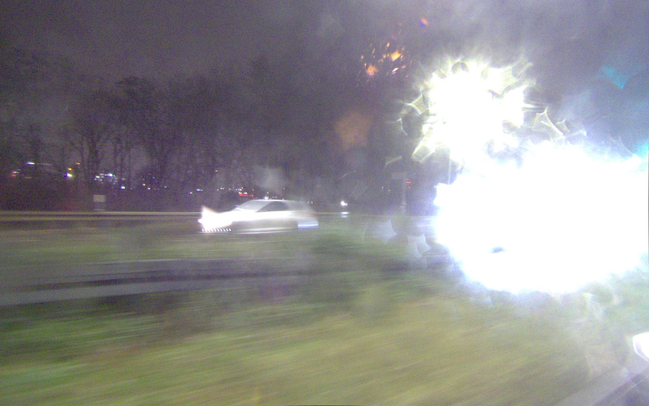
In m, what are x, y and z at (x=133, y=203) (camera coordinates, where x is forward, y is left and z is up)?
(14.46, 8.41, 0.09)

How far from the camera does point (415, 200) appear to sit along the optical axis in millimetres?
30080

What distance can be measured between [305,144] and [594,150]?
25.6 m

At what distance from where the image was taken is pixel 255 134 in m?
20.1

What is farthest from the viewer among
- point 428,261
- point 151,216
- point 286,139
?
point 286,139

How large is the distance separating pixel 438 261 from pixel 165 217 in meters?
14.1

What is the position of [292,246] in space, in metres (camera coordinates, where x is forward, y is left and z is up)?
(3.79, 0.40, -0.45)

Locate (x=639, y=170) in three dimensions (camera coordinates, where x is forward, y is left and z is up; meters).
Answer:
(5.64, -5.29, 0.57)

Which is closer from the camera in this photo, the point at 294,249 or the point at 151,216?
the point at 294,249

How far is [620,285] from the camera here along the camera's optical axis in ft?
17.9

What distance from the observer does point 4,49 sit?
117cm

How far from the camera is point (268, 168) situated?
62.0 feet

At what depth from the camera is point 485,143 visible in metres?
29.8

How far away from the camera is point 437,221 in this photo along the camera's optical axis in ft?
75.5

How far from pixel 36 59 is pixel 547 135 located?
4414 centimetres

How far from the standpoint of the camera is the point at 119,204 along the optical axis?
1437 centimetres

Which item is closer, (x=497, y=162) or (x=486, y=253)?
(x=486, y=253)

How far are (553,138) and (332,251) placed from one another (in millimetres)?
42579

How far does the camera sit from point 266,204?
12040mm

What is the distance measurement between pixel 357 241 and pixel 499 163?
4206 millimetres

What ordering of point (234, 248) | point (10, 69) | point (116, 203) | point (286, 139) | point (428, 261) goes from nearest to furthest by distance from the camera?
point (10, 69)
point (234, 248)
point (428, 261)
point (116, 203)
point (286, 139)

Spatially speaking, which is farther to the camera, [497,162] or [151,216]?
[151,216]

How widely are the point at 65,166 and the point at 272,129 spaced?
74.8 ft
